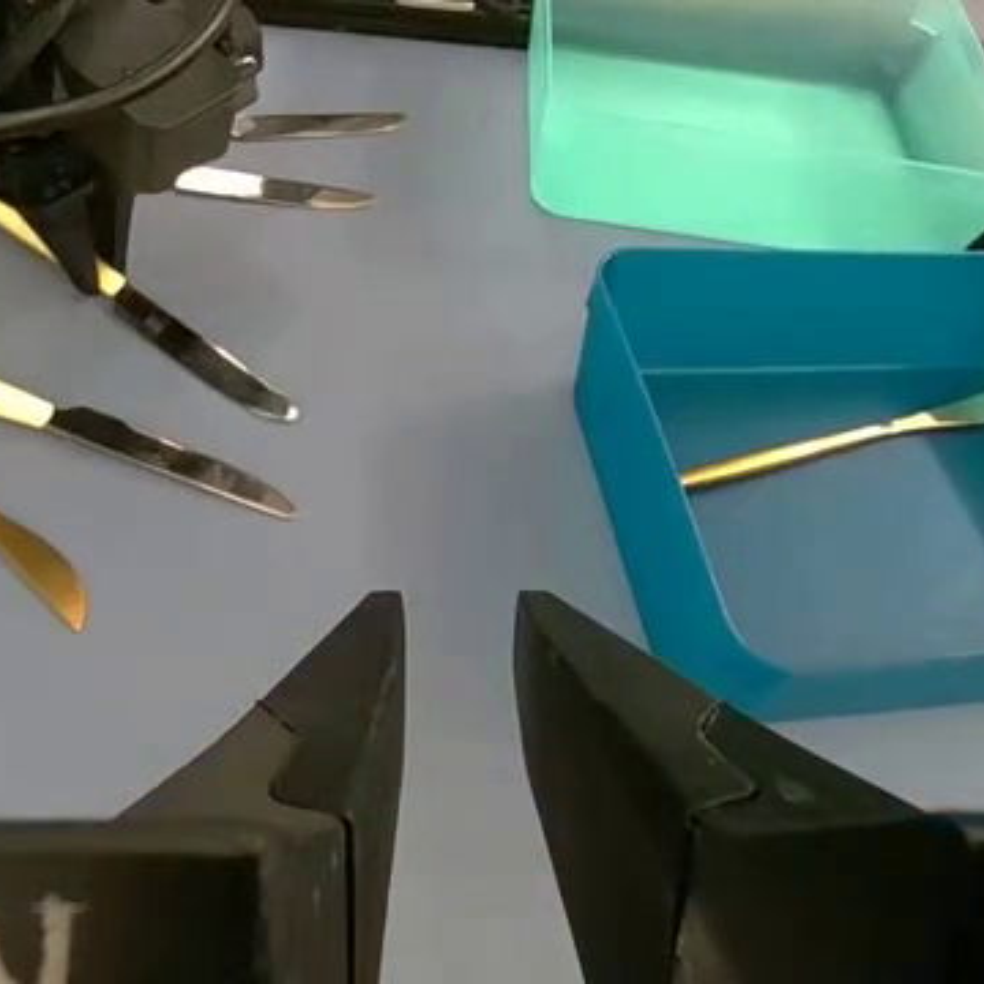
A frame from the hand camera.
**Question:** To turn away from the tan wooden utensil located at (848, 435), should the wrist camera pan left or right?
**Answer:** left

**Question:** With the camera's rightward direction counted as positive, is the sideways correction the gripper needs to line up with the tan wooden utensil located at (848, 435) negative or positive?
**Answer:** positive

